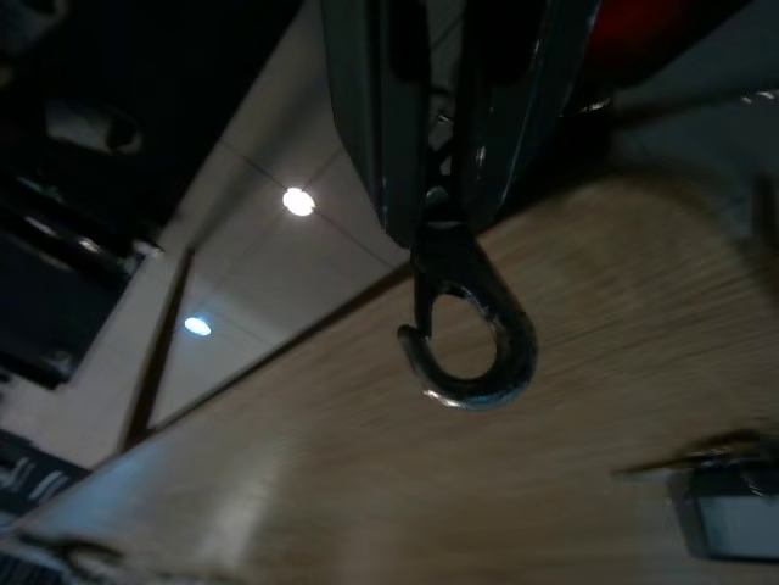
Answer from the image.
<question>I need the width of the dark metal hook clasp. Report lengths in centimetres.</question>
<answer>Just about 2.3cm.</answer>
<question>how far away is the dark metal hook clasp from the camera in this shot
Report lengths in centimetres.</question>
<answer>9.1cm, roughly.</answer>
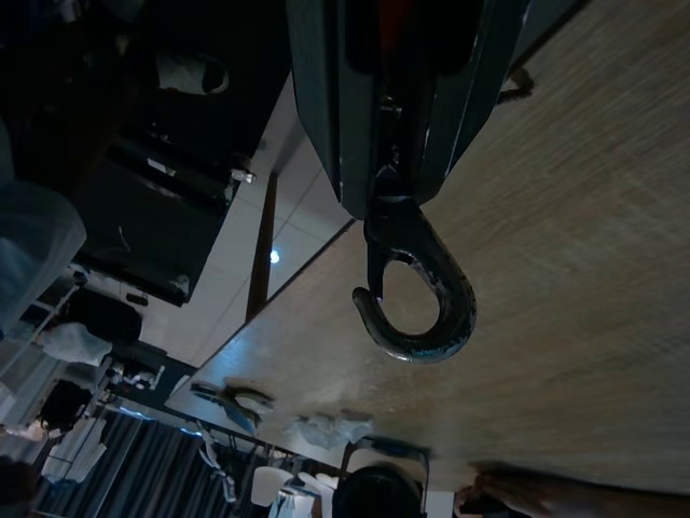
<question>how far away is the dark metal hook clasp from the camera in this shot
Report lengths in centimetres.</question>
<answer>8.7cm, roughly.</answer>
